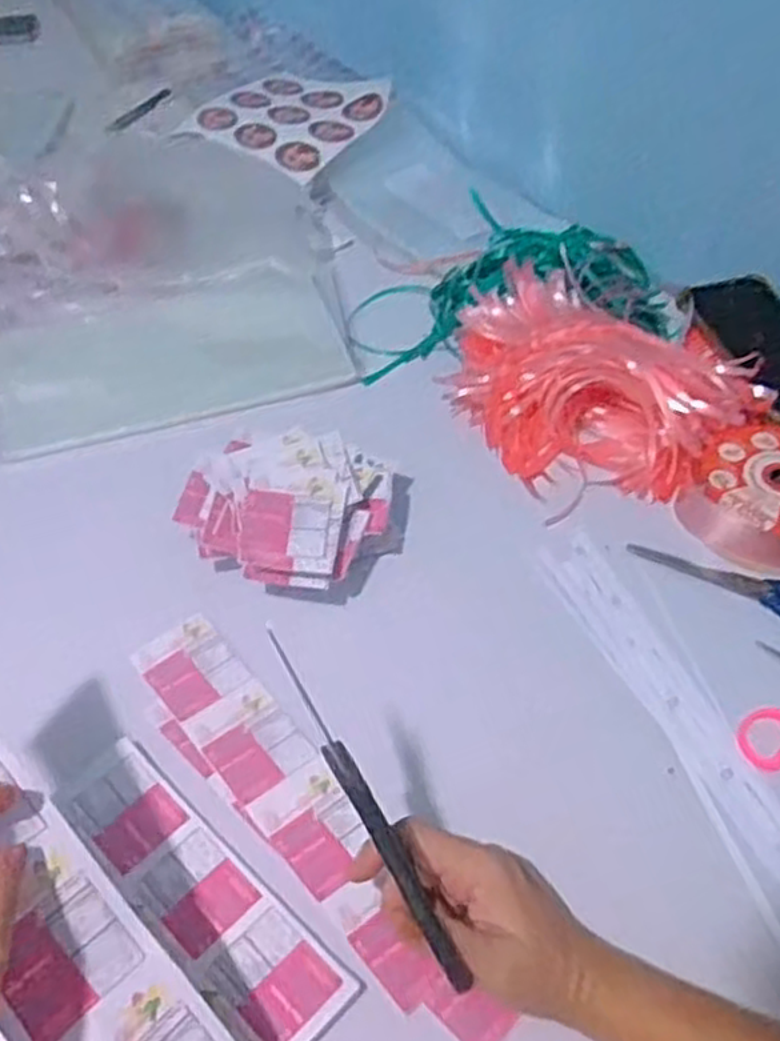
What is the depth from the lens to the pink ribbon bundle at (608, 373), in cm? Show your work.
Opposite edges: (479, 303), (744, 424)
True size parallel to the image plane ≈ 23.9 cm
Size in pixels = √((744 − 479)² + (424 − 303)²) = 291 px
Focal length ≈ 880 px
Distance = focal length × true size / size in pixels = 880 × 23.9 / 291 = 72.3 cm
